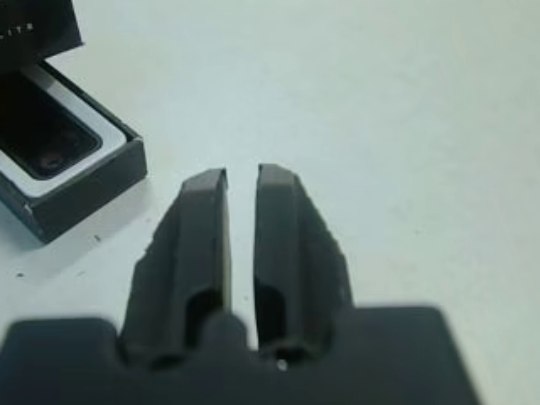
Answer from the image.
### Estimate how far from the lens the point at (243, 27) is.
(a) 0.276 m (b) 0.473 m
a

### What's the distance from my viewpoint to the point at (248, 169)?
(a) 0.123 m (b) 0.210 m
b

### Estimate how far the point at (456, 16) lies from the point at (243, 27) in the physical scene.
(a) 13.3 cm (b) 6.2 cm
a

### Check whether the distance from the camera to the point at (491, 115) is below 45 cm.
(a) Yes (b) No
a

